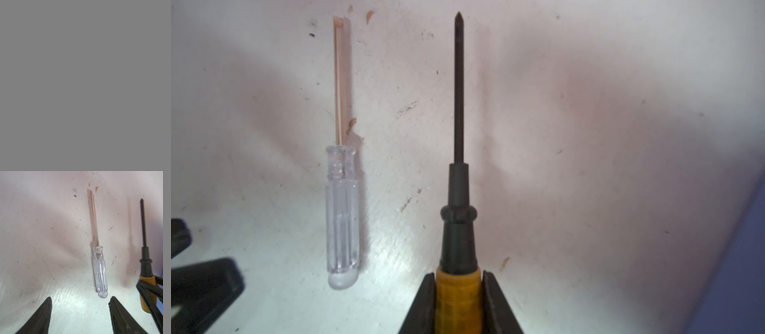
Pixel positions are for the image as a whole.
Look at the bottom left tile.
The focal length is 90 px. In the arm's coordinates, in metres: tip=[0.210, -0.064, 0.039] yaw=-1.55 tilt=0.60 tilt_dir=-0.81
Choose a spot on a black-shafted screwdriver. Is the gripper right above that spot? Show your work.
Black-shafted screwdriver: at (145, 267)
Going straight down, the gripper lands at: (68, 289)
Error right in the picture ~ 0.107 m
Error up in the picture ~ 0.026 m
Picture right, in the arm's axes = (cos(yaw), sin(yaw)) = (cos(-1.55), sin(-1.55)) = (0.021, -1.000)
Picture up, in the arm's axes = (-sin(yaw), cos(yaw)) = (1.000, 0.021)
Move = error right * picture right + error up * picture up = 0.107 * (0.021, -1.000) + 0.026 * (1.000, 0.021) = (0.028, -0.106) m
Goal = tip + move = (0.210, -0.064) + (0.028, -0.106) = (0.238, -0.170) m
Length of the move = sqrt(0.028**2 + (-0.106)**2) = 0.110 m
Lined up (within 0.02 m)? 0.110 >= 0.02, so no
